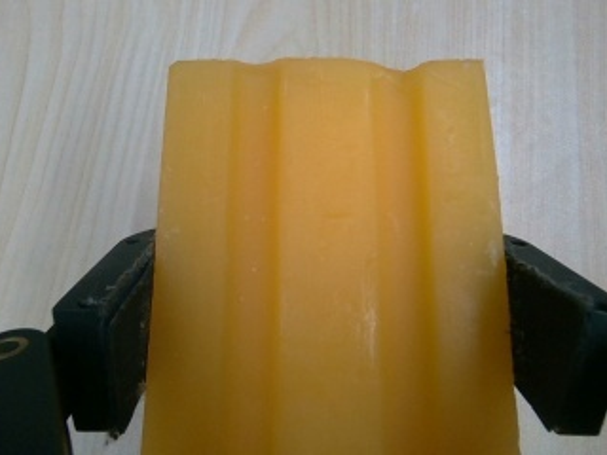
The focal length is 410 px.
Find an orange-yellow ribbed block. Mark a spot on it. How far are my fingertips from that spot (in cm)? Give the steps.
Where the fingertips would meet: pixel (317, 255), depth ~ 11.4 cm
Orange-yellow ribbed block: pixel (329, 347), depth ~ 7.1 cm
Forward = object depth - fingertip depth = 7.1 - 11.4 = -4.3 cm
Right of the fingertips ~ -0.2 cm
Down from the fingertips ~ 1.3 cm
Straight-line distance = sqrt(forward**2 + right**2 + down**2) = sqrt((-4.3)**2 + (-0.2)**2 + 1.3**2) = 4.5 cm
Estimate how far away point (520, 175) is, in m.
0.17
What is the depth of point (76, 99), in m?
0.19
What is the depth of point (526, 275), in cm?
7.5
